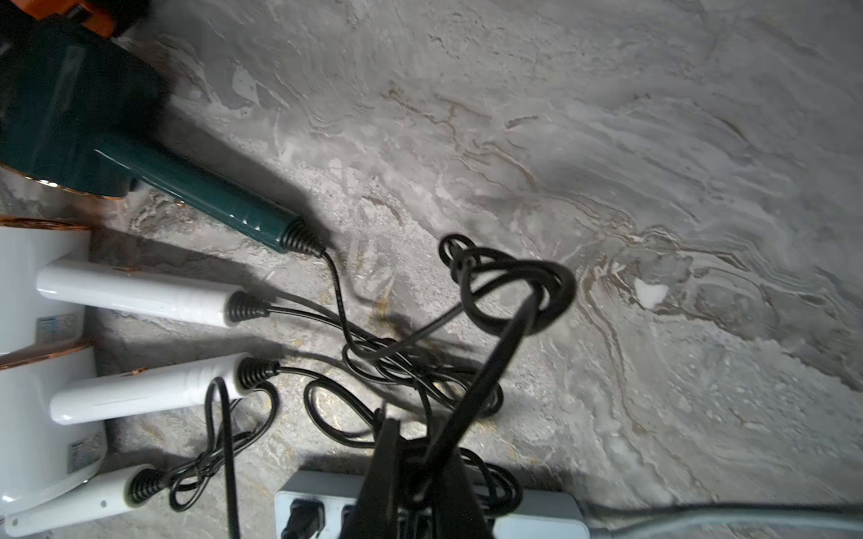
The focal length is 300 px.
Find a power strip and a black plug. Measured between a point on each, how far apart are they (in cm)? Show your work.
Power strip: pixel (546, 517), depth ≈ 20.3 cm
Black plug: pixel (307, 511), depth ≈ 23.1 cm
Gap in the image plane ≈ 17.2 cm
Depth gap = 23.1 − 20.3 = 2.8 cm
Straight-line distance = √(gap in the image plane² + depth gap²) = √(17.2² + 2.8²) = 17.4 cm
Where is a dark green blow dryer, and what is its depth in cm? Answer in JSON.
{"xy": [88, 96], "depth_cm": 23.3}
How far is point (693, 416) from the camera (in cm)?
21.0
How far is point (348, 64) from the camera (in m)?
0.246
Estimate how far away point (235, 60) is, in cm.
26.3
